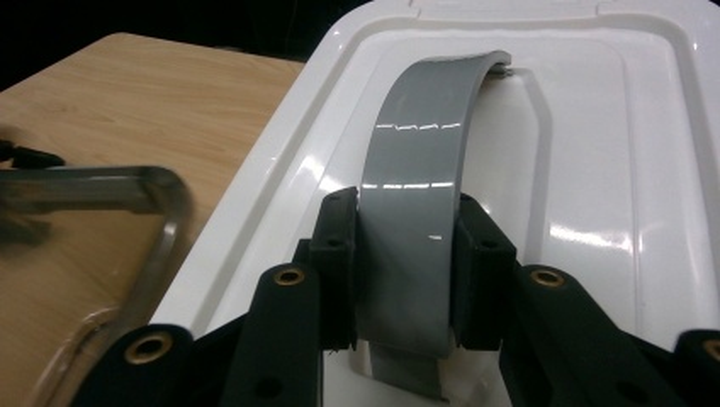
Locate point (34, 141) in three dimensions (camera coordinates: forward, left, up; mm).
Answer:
(443, 393, 75)

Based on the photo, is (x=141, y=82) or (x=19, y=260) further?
(x=141, y=82)

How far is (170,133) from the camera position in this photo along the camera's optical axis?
428mm

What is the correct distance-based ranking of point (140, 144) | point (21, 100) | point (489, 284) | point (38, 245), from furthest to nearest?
1. point (21, 100)
2. point (140, 144)
3. point (38, 245)
4. point (489, 284)

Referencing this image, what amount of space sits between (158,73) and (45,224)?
0.28 meters

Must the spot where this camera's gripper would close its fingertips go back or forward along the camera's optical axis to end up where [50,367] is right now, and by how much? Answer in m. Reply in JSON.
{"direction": "forward", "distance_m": 0.143}

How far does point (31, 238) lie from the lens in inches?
12.89

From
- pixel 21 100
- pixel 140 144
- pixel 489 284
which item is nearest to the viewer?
pixel 489 284

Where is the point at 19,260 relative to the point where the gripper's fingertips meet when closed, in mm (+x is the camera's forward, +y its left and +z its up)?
(205, 303, -43)

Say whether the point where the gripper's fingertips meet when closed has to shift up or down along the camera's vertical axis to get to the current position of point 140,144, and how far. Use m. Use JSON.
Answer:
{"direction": "up", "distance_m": 0.073}

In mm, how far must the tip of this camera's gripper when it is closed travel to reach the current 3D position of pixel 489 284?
44

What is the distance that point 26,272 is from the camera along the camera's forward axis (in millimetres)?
310

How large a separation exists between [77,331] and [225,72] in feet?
1.21

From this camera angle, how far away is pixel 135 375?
0.05 metres

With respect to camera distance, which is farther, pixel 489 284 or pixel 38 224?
pixel 38 224

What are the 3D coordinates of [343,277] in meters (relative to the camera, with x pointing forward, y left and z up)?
(0.075, 0.003, -0.015)

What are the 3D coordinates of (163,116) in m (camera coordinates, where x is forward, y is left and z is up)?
(0.453, 0.241, 0.107)

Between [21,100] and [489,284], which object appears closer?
[489,284]

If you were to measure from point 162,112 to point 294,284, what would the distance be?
0.47m

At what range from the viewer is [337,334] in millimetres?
79

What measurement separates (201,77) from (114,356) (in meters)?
0.53

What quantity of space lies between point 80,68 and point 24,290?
417 millimetres

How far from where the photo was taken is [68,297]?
29.2 cm

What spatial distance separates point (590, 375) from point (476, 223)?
0.04 m

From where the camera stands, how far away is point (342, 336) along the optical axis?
7.9cm

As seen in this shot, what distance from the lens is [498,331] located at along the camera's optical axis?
0.08 metres

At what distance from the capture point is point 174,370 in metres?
0.05
